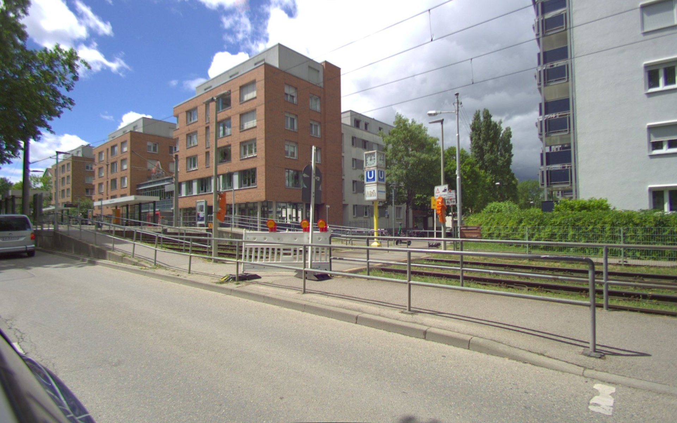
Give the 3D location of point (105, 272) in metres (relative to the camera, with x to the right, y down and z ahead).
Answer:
(-6.51, 1.72, 10.03)

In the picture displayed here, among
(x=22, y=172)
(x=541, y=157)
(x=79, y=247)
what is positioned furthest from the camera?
(x=22, y=172)

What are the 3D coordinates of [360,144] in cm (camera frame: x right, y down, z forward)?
(361, -842, 4612)

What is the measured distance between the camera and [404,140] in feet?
127

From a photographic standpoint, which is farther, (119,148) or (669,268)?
(119,148)

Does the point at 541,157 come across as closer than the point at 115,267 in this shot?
No

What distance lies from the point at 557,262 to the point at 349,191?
33.3 metres

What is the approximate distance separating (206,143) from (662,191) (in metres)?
38.3

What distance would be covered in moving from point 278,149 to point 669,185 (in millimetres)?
27644

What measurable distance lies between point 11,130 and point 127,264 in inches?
548

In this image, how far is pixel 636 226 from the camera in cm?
1136

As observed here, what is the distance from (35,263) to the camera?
12.7m

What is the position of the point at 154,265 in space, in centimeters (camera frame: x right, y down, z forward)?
(-504, 153, 992)

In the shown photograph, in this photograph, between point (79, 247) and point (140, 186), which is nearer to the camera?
point (79, 247)

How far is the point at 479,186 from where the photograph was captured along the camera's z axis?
52304mm

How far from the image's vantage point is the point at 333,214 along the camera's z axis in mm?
39384

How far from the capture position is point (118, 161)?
57.3m

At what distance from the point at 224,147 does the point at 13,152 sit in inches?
774

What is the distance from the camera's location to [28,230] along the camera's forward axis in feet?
46.1

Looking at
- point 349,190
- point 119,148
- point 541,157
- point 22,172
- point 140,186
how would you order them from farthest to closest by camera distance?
1. point 119,148
2. point 140,186
3. point 349,190
4. point 22,172
5. point 541,157

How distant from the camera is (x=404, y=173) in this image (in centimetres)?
3587

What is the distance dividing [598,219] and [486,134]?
205ft

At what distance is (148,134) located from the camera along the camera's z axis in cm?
5663
